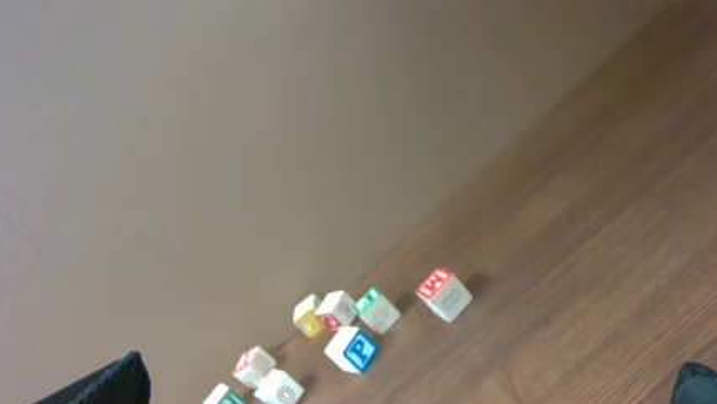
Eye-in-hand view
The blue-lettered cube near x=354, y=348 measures 0.04 m across.
